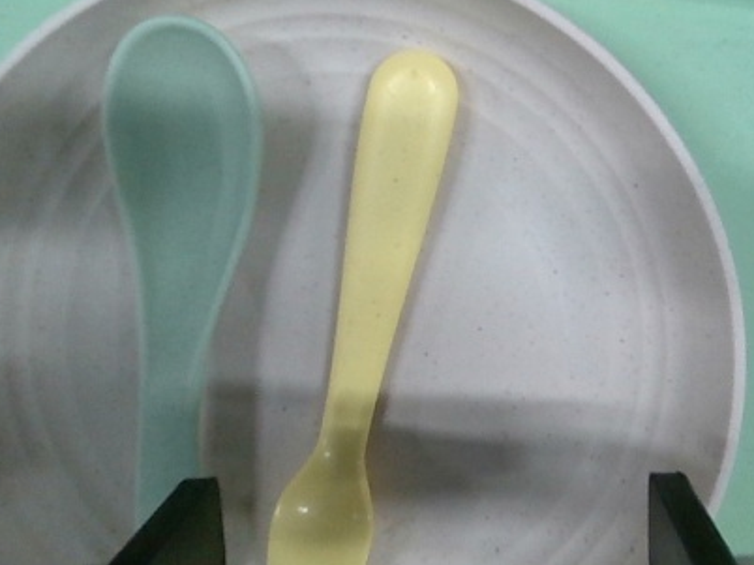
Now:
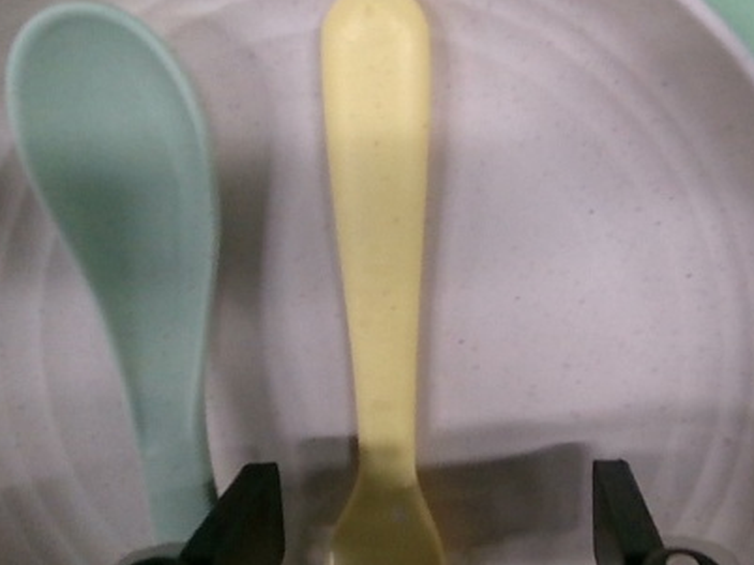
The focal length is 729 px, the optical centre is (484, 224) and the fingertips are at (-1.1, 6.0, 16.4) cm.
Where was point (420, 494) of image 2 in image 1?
[364, 475]
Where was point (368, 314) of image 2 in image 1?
[356, 315]
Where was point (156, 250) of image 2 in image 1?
[192, 225]
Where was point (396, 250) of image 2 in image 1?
[391, 270]
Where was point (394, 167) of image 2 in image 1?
[406, 202]
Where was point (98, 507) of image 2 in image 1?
[88, 425]
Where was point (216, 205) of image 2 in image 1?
[252, 201]
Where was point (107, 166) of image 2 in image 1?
[171, 149]
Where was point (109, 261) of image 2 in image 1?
[153, 226]
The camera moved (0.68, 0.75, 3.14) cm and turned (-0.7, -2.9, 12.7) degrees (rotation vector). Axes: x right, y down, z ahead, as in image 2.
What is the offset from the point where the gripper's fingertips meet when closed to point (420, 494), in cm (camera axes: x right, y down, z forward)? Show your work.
Same point in image 1: (364, 475)
Lens distortion: small
Corrected for the turn = (364, 475) rotated by (0.7, 2.9, -12.7) degrees = (458, 480)
Parallax in x = 458 - 420 = 38 px
Pixels from centre = 458 - 484 = -26 px
Depth = (focal length · move right - pixels from centre · move ahead) / parallax = (729 · 0.68 - (-26) · 3.14) / 38 = (495.72 - (-81.64)) / 38 = 577.36 / 38 = 15.2 cm
Right of the camera = (x - centre x) · depth / focal length = (420 - 484) · 15.2 / 729 = -1.3 cm
Down from the camera = (y - centre y) · depth / focal length = (494 - 224) · 15.2 / 729 = 5.6 cm
From the fingertips = (right, down, depth) - fingertips = (-1.3, 5.6, 15.2) - (-1.1, 6.0, 16.4) = (-0.2, -0.4, -1.2) cm
Would closing now pinch that exact spot? yes
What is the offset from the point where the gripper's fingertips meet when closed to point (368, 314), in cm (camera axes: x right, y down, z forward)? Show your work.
Same point in image 1: (356, 315)
Lens distortion: small
Corrected for the turn = (356, 315) rotated by (0.7, 2.9, -12.7) degrees = (415, 327)
Parallax in x = 415 - 368 = 47 px
Pixels from centre = 415 - 484 = -69 px
Depth = (focal length · move right - pixels from centre · move ahead) / parallax = (729 · 0.68 - (-69) · 3.14) / 47 = (495.72 - (-216.66)) / 47 = 712.38 / 47 = 15.2 cm
Right of the camera = (x - centre x) · depth / focal length = (368 - 484) · 15.2 / 729 = -2.4 cm
Down from the camera = (y - centre y) · depth / focal length = (314 - 224) · 15.2 / 729 = 1.9 cm
From the fingertips = (right, down, depth) - fingertips = (-2.4, 1.9, 15.2) - (-1.1, 6.0, 16.4) = (-1.3, -4.1, -1.2) cm
Would closing now pinch that exact spot? no
